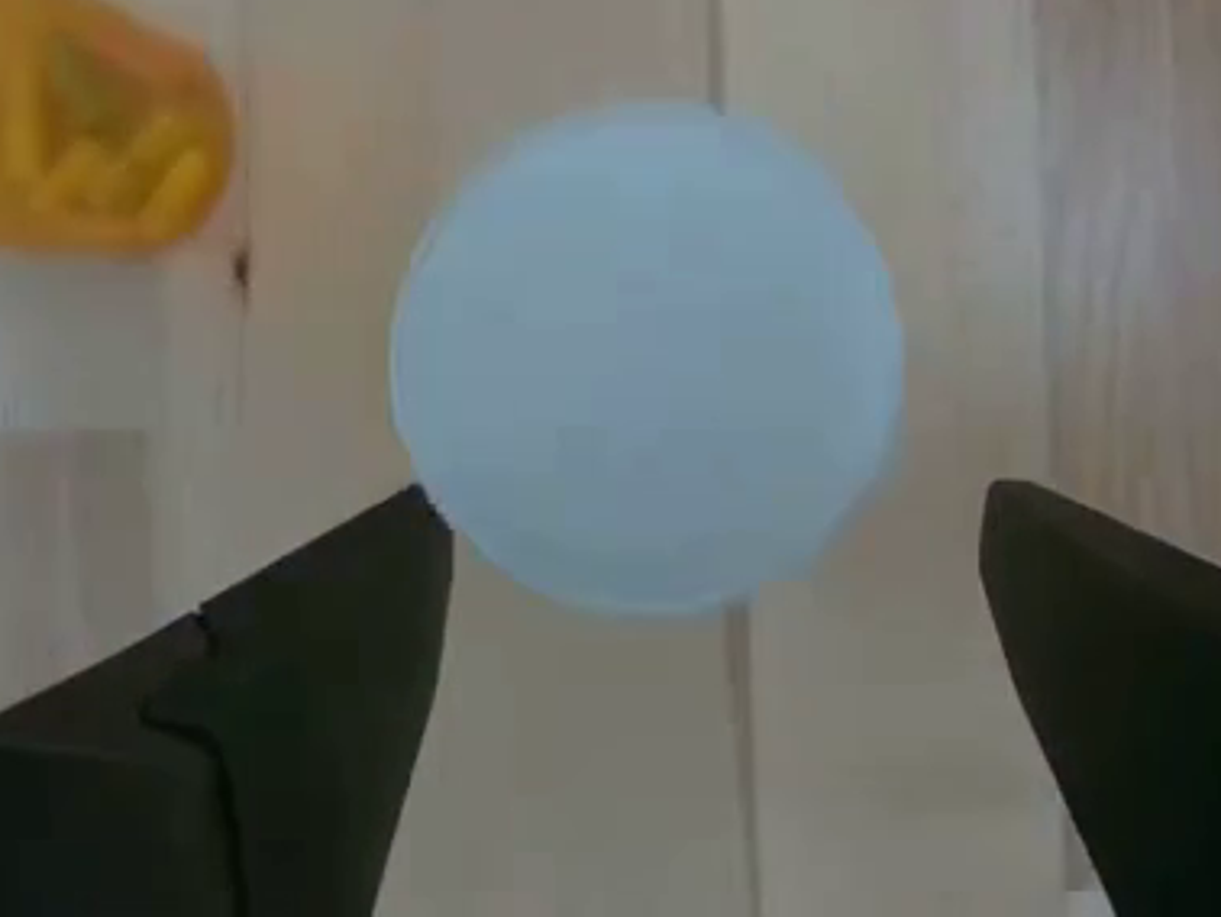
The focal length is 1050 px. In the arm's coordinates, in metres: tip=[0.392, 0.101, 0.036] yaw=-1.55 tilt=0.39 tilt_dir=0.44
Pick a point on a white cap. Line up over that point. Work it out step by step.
White cap: at (650, 334)
Spot straight below the gripper: (722, 519)
Offset right in the picture ≈ -0.005 m
Offset up in the picture ≈ 0.020 m
Picture right, in the arm's axes = (cos(yaw), sin(yaw)) = (cos(-1.55), sin(-1.55)) = (0.021, -1.000)
Picture up, in the arm's axes = (-sin(yaw), cos(yaw)) = (1.000, 0.021)
Move = offset right × picture right + offset up × picture up = -0.005 × (0.021, -1.000) + 0.020 × (1.000, 0.021) = (0.020, 0.005) m
New position = tip + move = (0.392, 0.101) + (0.020, 0.005) = (0.412, 0.106) m
Length of the move = √(0.020² + 0.005²) = 0.021 m
Lined up before moving (within 0.02 m)? 0.021 ≥ 0.02, so no
